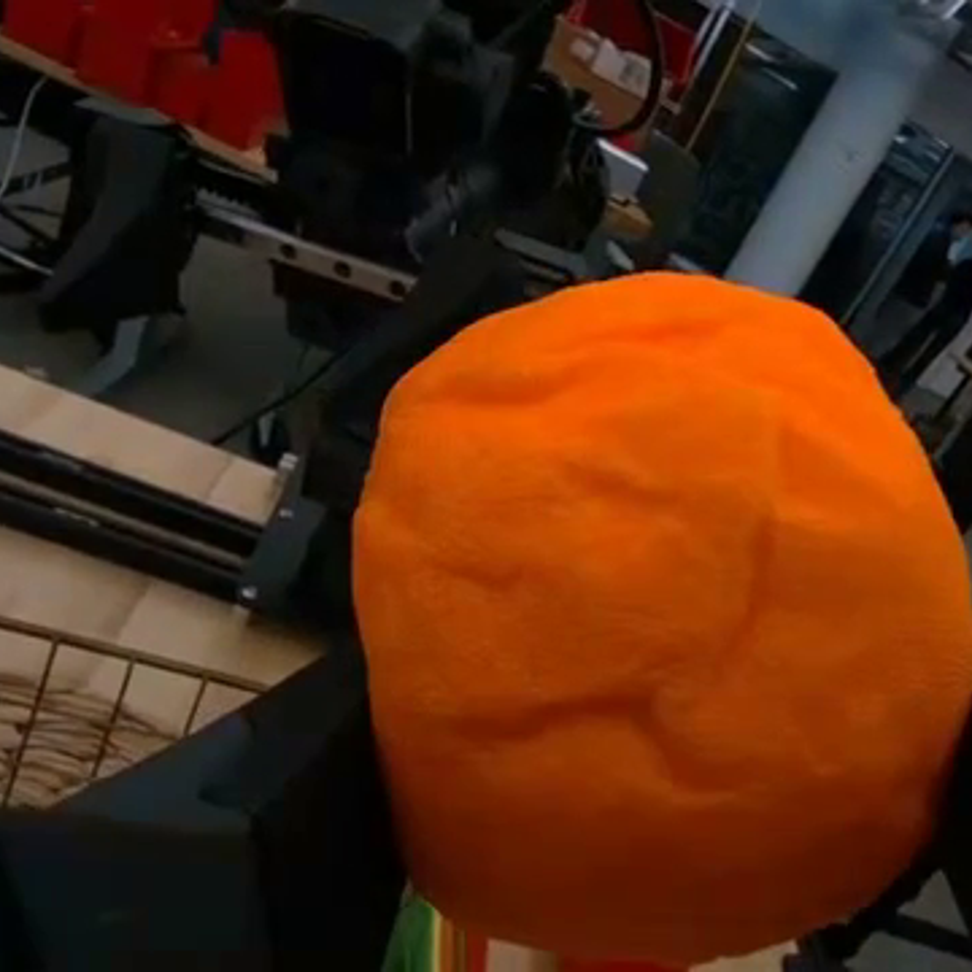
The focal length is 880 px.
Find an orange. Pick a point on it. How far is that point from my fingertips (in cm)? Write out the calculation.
Where the fingertips would meet: at (672, 647), depth ≈ 11.0 cm
Orange: at (660, 576), depth ≈ 7.3 cm
Ahead = object depth - fingertip depth = 7.3 - 11.0 = -3.7 cm
Right of the fingertips ≈ -0.4 cm
Down from the fingertips ≈ -1.2 cm
Straight-line distance = √(ahead² + right² + down²) = √((-3.7)² + (-0.4)² + (-1.2)²) = 3.9 cm
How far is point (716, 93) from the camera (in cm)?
456.5
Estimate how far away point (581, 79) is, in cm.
270.7
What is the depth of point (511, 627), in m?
0.074
